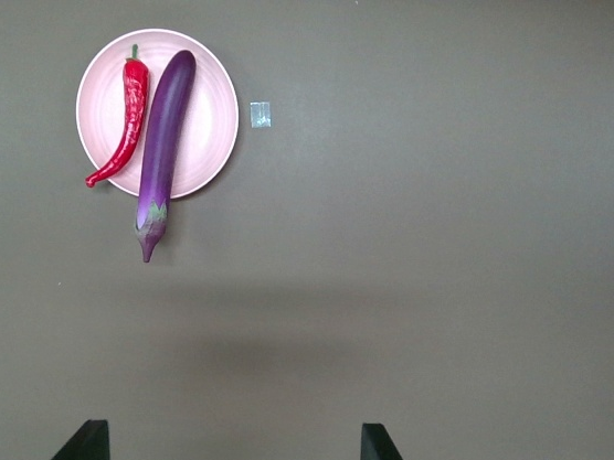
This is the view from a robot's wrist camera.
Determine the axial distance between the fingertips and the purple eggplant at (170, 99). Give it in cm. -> 34.9 cm.
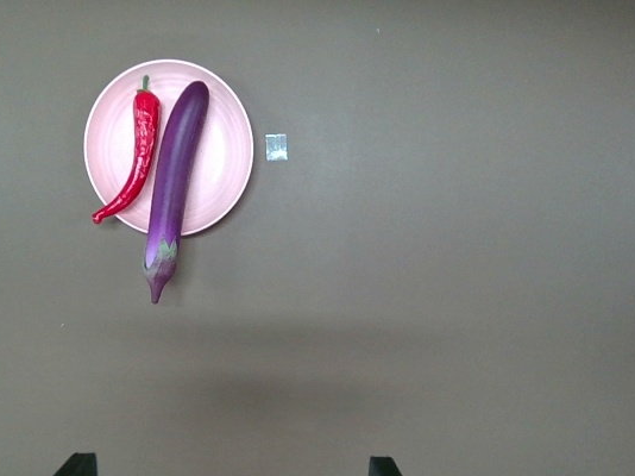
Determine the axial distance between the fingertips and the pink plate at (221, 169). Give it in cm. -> 39.4 cm.
